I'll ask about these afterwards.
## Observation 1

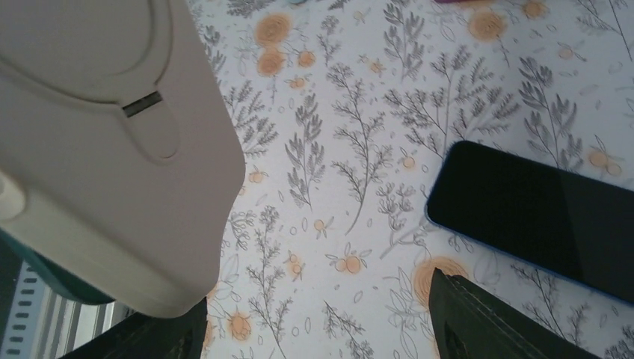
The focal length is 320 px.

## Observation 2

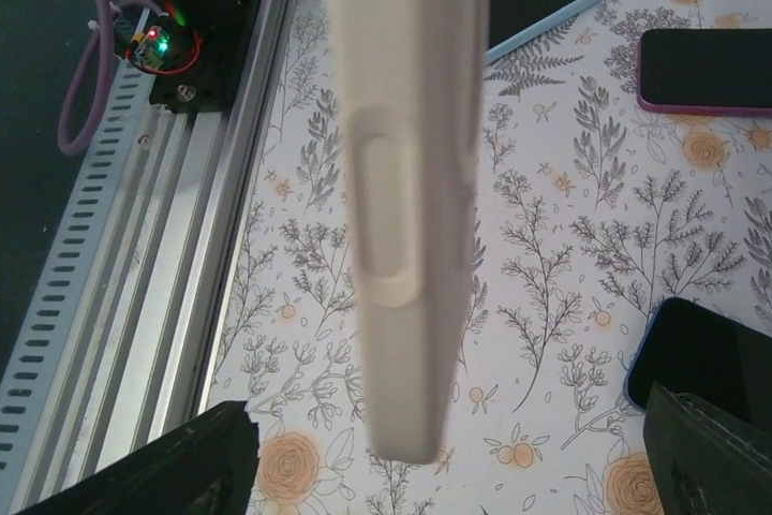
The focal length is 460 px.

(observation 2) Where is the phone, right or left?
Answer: Right.
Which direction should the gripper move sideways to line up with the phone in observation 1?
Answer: Right.
